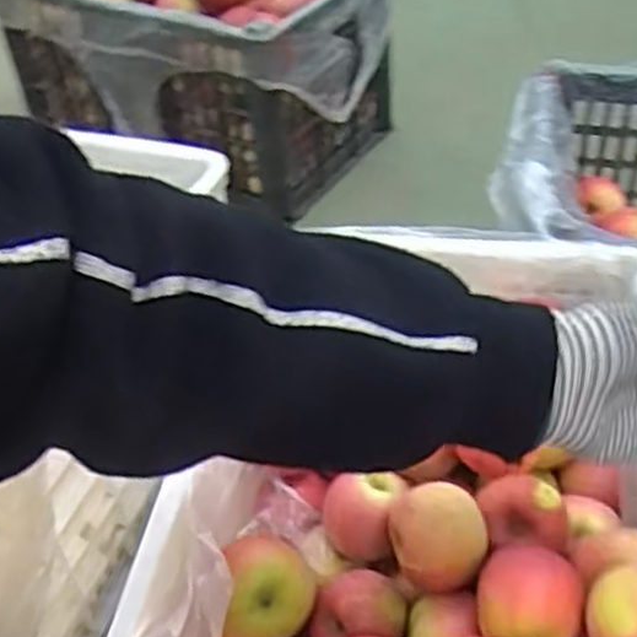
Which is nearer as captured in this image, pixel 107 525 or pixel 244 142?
pixel 107 525

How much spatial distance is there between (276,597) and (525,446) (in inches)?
9.02

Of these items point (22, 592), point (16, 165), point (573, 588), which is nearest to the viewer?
point (16, 165)

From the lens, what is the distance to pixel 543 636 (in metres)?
0.499

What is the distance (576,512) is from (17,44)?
106.0 cm

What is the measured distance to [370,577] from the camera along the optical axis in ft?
1.890

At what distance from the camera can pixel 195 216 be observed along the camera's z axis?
0.369 meters

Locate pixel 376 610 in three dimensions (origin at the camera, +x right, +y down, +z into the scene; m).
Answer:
(0.039, 0.190, 0.567)

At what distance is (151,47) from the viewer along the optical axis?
3.690 feet

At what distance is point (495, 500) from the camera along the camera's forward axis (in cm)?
57.6

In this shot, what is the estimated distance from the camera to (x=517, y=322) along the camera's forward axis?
417 millimetres

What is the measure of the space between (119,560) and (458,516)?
398mm

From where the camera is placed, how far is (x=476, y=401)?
1.338 feet

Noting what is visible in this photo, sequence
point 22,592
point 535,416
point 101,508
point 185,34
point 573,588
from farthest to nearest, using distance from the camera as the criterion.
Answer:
point 185,34, point 101,508, point 22,592, point 573,588, point 535,416

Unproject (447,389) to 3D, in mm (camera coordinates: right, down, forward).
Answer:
(61, 33, 400)

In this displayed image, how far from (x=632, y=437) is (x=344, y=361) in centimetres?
18.6

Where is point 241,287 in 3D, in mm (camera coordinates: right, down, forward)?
(-32, -13, 362)

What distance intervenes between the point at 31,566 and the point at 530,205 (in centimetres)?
50.6

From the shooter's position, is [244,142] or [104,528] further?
[244,142]

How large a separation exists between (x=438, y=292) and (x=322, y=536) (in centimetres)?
28.9

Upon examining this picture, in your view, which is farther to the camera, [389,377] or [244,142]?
[244,142]

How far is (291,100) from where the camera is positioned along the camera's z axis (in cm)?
112.5

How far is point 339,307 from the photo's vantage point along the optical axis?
0.376 meters
